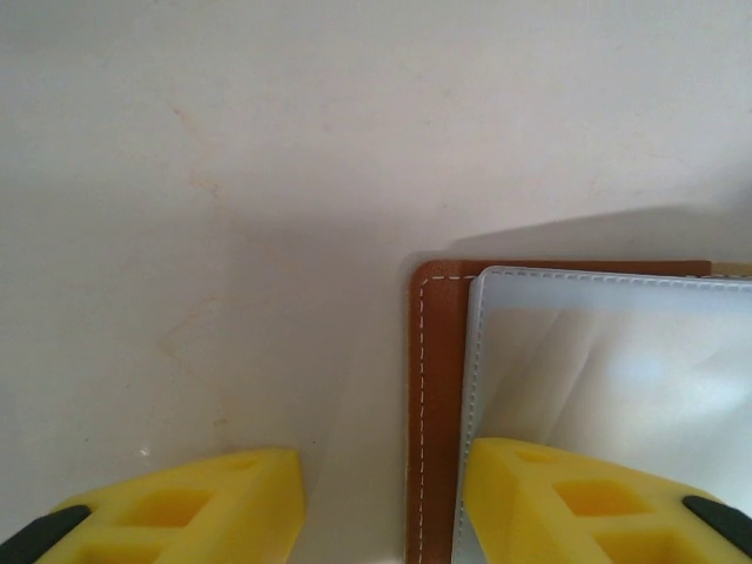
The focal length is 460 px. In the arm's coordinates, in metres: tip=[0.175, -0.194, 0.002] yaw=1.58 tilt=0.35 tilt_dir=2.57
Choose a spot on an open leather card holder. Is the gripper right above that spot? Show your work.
Open leather card holder: pixel (437, 389)
Where the gripper would land: (384, 453)
Gap right in the picture: about 0.007 m
Gap up in the picture: about 0.018 m
Picture right, in the arm's axes = (cos(yaw), sin(yaw)) = (cos(1.58), sin(1.58)) = (-0.009, 1.000)
Picture up, in the arm's axes = (-sin(yaw), cos(yaw)) = (-1.000, -0.009)
Move = gap right * picture right + gap up * picture up = 0.007 * (-0.009, 1.000) + 0.018 * (-1.000, -0.009) = (-0.018, 0.007) m
Target = tip + move = (0.175, -0.194) + (-0.018, 0.007) = (0.157, -0.187) m
Length of the move = sqrt((-0.018)^2 + 0.007^2) = 0.019 m
Lined up (within 0.02 m)? 0.019 < 0.02, so yes
